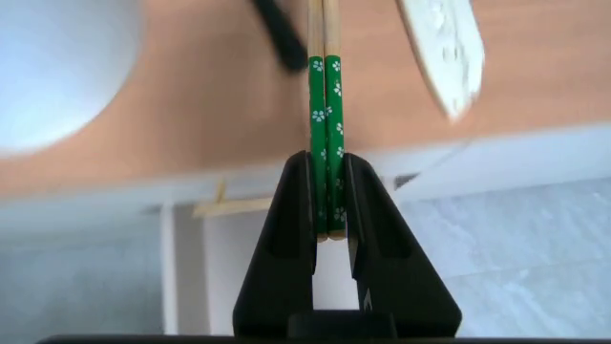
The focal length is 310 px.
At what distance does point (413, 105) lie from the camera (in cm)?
19.7

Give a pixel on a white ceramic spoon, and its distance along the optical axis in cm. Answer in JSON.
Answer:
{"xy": [441, 48], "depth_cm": 20.5}

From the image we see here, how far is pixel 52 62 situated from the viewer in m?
0.201

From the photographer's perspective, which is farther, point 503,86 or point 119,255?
point 119,255

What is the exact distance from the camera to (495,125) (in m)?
0.195

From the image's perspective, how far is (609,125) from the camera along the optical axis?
0.647 feet

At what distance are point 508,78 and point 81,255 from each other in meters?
1.126

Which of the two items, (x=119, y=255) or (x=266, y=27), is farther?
(x=119, y=255)

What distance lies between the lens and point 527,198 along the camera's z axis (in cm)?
87.0

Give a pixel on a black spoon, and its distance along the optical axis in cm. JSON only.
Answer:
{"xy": [277, 38], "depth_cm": 20.7}

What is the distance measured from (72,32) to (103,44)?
2.0 centimetres

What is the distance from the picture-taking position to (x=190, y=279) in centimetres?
51.4

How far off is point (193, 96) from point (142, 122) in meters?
0.036

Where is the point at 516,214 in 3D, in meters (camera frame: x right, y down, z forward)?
(0.594, 0.121, 0.867)

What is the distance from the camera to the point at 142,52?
0.211 metres

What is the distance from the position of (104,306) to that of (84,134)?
0.935 m

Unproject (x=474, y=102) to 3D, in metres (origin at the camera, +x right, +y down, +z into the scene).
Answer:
(0.109, -0.044, 0.198)

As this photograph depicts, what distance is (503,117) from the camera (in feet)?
0.642

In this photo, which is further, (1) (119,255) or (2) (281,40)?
(1) (119,255)
